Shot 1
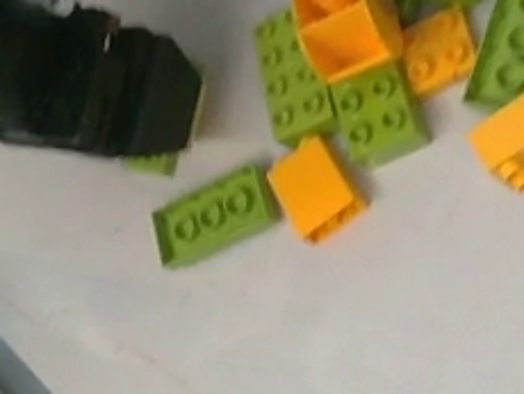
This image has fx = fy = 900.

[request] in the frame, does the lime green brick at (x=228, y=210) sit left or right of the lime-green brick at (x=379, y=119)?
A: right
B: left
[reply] B
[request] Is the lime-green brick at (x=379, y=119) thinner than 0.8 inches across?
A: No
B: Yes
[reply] A
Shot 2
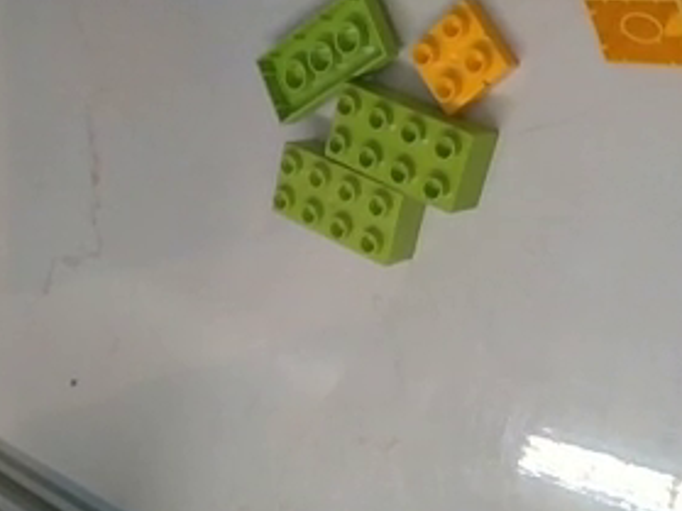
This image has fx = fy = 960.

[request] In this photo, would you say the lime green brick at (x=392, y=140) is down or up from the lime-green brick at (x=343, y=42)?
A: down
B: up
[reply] A
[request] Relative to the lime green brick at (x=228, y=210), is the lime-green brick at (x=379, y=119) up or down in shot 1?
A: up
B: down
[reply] A
